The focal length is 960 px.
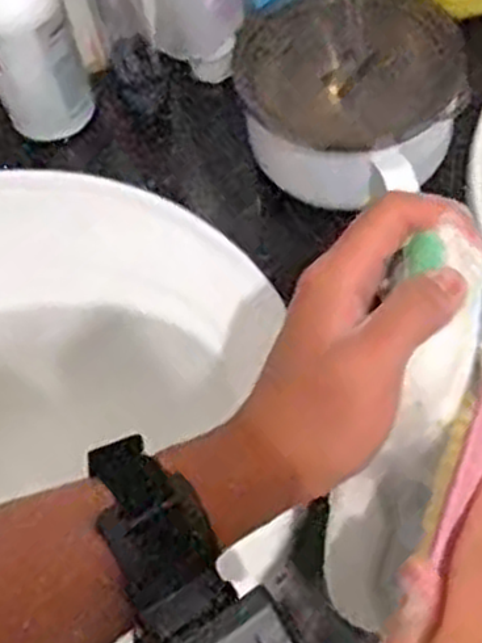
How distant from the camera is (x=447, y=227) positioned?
0.377 metres

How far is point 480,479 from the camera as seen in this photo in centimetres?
34.3

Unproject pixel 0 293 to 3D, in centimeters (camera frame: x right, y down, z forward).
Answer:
(-17.2, -2.1, 69.3)

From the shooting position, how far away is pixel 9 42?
2.237 ft

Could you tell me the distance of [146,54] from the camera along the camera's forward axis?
76.5cm

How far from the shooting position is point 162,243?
2.231 feet

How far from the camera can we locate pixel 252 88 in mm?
656

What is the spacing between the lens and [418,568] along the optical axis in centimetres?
34.2

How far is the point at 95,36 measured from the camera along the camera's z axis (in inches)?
29.79

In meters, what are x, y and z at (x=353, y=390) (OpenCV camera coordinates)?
(0.042, 0.025, 0.354)

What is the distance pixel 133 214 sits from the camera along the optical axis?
689mm

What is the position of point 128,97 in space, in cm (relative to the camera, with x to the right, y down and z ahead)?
(-9.2, -18.4, 77.8)
